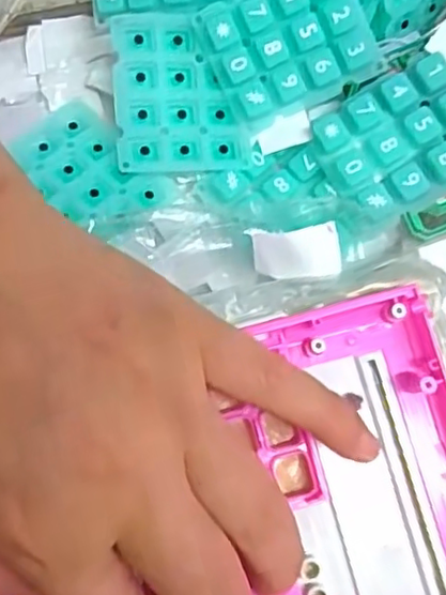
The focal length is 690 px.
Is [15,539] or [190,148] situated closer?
[15,539]

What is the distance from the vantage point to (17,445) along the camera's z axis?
0.158 m

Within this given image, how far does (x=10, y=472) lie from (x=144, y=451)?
31 millimetres

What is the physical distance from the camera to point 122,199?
0.254 metres

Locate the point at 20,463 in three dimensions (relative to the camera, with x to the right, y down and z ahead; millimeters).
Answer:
(-46, 38, 157)

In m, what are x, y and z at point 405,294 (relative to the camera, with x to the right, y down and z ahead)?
(0.059, -0.001, 0.224)

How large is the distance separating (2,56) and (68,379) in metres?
0.174

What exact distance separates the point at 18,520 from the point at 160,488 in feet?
0.109

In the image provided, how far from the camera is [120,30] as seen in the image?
25.1cm

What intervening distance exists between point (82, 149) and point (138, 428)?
0.132 m

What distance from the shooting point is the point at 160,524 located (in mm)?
167

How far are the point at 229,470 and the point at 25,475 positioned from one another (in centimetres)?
5.1

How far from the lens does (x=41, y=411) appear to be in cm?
15.9

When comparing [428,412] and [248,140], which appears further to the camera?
[248,140]

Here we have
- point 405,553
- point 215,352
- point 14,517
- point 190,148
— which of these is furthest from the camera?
point 190,148

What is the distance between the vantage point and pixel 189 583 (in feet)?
0.562

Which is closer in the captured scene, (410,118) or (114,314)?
(114,314)

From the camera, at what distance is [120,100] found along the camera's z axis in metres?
0.253

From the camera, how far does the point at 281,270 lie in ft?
0.767

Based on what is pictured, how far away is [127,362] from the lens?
17.1 centimetres

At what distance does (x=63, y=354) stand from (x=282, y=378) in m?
0.061

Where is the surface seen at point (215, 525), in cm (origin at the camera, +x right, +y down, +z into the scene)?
(-0.2, 5.7, 17.7)

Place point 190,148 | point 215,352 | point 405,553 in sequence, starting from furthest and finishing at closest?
point 190,148 > point 405,553 > point 215,352
